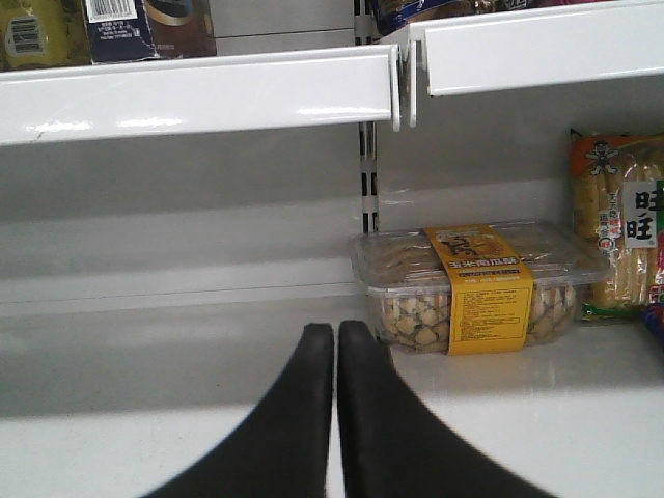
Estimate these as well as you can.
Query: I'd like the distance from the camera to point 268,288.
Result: Around 64.5 cm.
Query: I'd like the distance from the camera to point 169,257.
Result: Around 63.3 cm.
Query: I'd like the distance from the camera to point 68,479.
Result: Around 40.2 cm.
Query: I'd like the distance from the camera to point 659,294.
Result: Around 54.3 cm.
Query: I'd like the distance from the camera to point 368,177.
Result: Around 60.3 cm.
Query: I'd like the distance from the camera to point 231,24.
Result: Around 54.5 cm.
